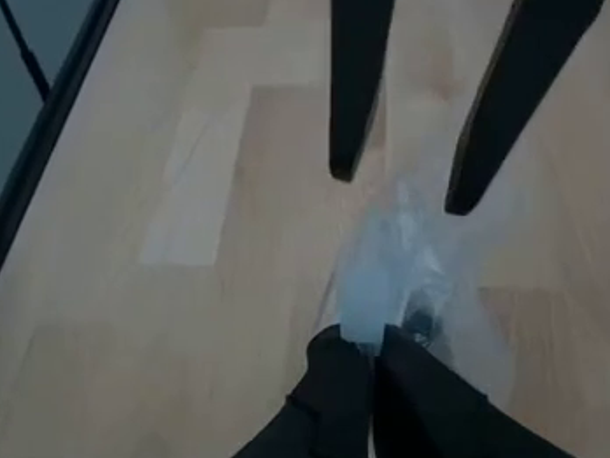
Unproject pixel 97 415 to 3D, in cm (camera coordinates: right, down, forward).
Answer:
(-9.2, 8.3, 25.1)

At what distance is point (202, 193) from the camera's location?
32.0cm

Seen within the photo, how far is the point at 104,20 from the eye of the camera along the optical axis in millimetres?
426

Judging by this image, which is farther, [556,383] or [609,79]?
[609,79]

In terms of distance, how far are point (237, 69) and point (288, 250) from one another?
149 millimetres

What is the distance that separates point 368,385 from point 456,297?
200 mm

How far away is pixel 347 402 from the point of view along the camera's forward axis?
72 millimetres

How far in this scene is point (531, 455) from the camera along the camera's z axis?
0.193ft

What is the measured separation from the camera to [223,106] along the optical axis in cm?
35.9

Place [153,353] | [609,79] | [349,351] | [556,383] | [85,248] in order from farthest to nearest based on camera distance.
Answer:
[609,79], [85,248], [153,353], [556,383], [349,351]

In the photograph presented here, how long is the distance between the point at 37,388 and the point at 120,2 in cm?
30.2

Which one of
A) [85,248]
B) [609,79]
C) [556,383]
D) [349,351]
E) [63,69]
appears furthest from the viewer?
[63,69]

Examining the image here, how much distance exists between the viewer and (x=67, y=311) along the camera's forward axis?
28.3 cm

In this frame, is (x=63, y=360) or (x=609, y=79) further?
(x=609, y=79)

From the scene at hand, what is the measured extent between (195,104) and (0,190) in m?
0.125

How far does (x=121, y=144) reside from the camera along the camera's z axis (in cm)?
34.8

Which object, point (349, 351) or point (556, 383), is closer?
point (349, 351)

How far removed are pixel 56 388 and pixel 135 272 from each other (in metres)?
0.067

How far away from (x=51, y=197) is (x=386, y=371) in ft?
0.963

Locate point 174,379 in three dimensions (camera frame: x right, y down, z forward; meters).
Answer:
(-0.059, 0.069, 0.258)

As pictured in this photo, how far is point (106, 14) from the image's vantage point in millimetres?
430

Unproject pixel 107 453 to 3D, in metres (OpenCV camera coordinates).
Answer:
(-0.084, 0.096, 0.241)

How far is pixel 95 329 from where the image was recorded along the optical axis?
27.6 centimetres
